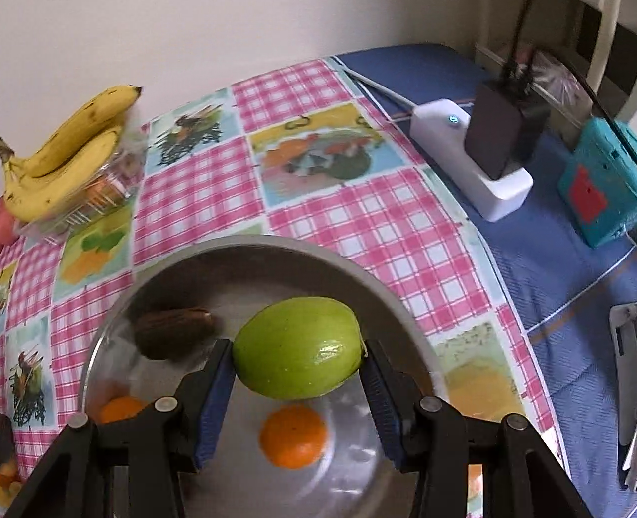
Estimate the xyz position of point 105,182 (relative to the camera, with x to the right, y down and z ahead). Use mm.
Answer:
(-215, -80, 249)

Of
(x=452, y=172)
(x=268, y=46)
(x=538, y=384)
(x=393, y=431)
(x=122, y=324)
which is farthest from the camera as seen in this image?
(x=268, y=46)

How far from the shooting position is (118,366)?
0.586 ft

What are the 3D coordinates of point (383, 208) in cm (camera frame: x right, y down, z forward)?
(4.8, -3.7, 21.8)

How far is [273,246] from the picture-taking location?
0.185 m

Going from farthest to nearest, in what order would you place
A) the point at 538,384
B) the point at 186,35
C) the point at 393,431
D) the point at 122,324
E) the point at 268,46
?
the point at 268,46 → the point at 186,35 → the point at 122,324 → the point at 538,384 → the point at 393,431

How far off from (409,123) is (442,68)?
151 mm

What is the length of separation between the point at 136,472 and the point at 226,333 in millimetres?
153

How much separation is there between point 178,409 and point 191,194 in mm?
227

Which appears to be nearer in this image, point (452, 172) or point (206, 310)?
point (206, 310)

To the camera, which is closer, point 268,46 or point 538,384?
point 538,384

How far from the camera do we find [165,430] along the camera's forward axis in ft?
0.204

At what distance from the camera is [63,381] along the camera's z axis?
0.191 metres

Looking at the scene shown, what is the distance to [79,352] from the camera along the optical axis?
20.1cm

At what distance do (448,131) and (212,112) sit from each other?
269 mm

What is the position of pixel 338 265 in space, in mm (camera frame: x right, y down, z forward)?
(11, 4, 173)

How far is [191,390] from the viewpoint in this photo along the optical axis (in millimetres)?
82

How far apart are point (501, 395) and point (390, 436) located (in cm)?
12.8

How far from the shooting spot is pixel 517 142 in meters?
0.157

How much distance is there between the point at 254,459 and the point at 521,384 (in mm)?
177

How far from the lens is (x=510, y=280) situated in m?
0.183

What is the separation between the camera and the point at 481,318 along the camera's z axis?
0.585ft

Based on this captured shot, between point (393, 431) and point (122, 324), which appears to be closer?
point (393, 431)
